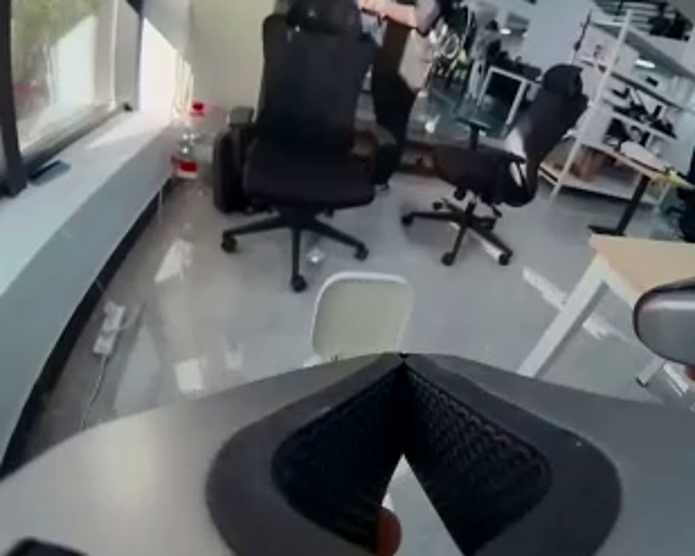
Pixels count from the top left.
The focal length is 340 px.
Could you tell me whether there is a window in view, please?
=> Yes, on the left.
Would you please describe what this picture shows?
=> Beyond a dark gripper in the foreground is a room with a window on the left, black office chairs, a power strip on the floor, a light wooden-topped table and white shelving holding various items.
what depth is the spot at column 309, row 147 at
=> 1.42 metres
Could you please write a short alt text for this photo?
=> A robot gripper's view of a bright office with black swivel chairs on a shiny grey floor.
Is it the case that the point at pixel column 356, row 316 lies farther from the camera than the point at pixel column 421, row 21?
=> nope
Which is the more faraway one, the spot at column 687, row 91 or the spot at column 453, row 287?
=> the spot at column 687, row 91
